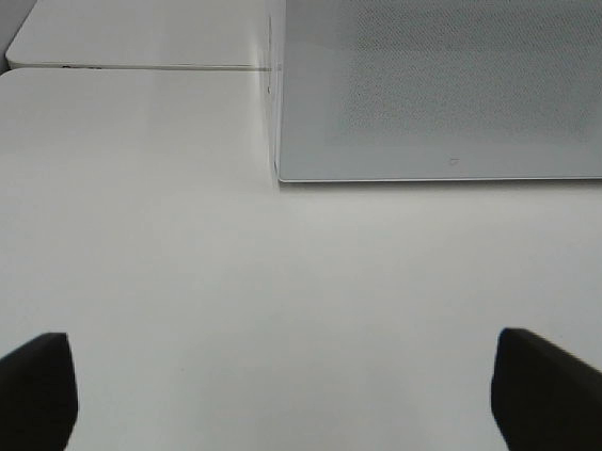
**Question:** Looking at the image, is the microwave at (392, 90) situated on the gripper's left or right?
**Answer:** right

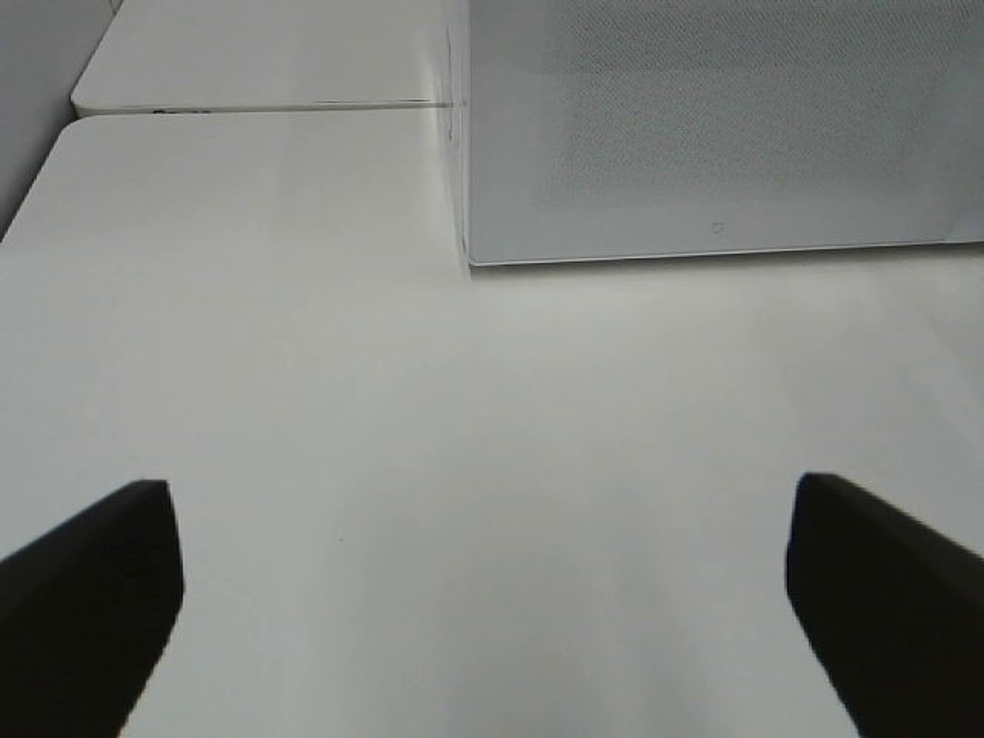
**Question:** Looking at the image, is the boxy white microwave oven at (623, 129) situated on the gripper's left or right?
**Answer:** right

